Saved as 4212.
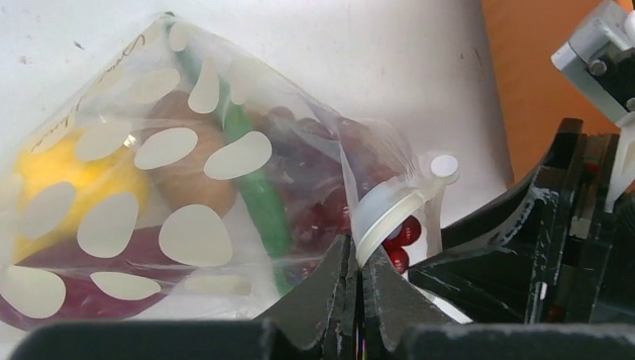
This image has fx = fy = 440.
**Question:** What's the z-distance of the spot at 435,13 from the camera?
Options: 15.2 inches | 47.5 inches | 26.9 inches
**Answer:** 15.2 inches

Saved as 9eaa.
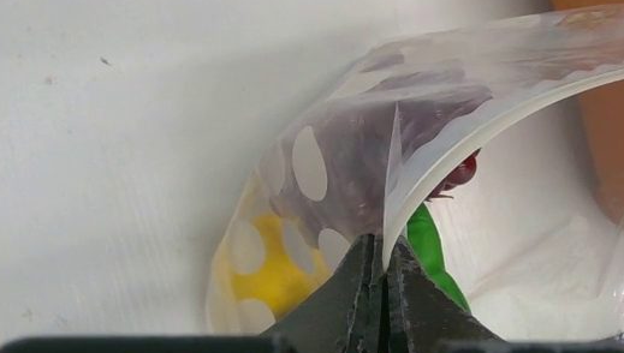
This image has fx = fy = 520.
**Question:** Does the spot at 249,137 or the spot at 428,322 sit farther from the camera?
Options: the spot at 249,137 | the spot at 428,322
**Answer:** the spot at 249,137

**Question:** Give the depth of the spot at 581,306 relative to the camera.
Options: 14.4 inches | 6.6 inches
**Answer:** 14.4 inches

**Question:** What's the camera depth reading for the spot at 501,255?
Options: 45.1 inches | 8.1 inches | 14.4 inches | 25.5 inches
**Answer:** 14.4 inches

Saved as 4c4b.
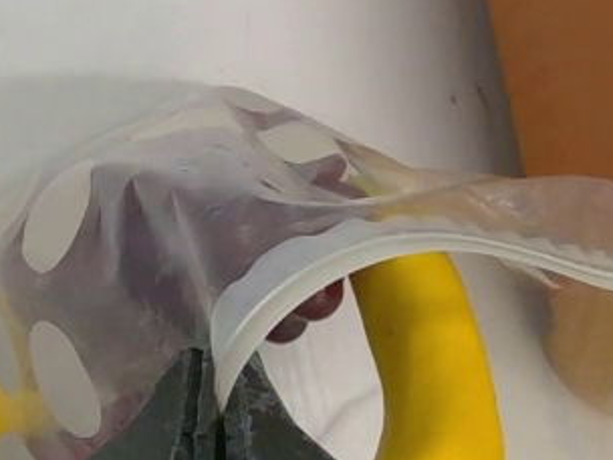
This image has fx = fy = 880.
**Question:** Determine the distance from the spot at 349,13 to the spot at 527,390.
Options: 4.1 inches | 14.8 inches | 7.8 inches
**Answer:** 7.8 inches

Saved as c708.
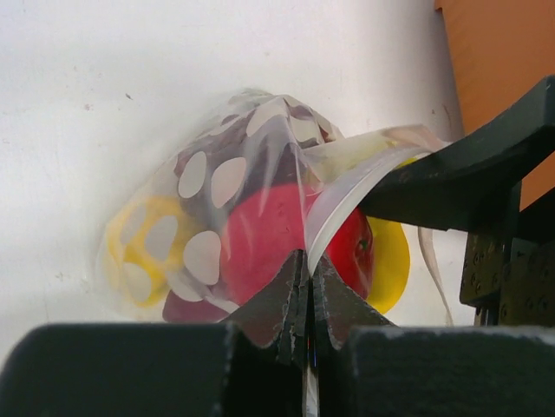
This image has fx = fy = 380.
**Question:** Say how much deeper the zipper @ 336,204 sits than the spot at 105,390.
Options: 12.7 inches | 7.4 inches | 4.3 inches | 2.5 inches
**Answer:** 4.3 inches

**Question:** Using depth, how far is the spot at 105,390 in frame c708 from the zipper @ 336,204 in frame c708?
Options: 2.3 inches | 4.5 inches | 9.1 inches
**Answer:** 4.5 inches

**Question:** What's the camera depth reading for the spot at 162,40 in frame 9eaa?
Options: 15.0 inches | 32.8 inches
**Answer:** 15.0 inches

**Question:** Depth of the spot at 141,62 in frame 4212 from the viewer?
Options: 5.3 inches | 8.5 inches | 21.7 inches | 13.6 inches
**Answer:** 13.6 inches

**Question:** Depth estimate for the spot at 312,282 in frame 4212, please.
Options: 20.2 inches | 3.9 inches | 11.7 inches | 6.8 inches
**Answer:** 3.9 inches

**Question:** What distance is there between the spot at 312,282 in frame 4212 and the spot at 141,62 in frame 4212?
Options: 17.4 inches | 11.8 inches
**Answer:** 11.8 inches

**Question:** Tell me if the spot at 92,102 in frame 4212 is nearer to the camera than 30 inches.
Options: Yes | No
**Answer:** Yes

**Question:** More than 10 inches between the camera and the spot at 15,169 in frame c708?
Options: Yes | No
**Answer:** Yes

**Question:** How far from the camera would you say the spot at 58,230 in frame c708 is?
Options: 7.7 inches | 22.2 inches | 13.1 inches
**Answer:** 13.1 inches

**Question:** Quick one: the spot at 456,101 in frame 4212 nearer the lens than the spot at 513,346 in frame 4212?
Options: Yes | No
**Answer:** No

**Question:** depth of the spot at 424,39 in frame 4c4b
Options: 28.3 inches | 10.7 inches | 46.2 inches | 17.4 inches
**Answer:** 17.4 inches

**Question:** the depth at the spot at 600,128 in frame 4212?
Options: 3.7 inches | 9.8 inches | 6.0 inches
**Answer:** 9.8 inches

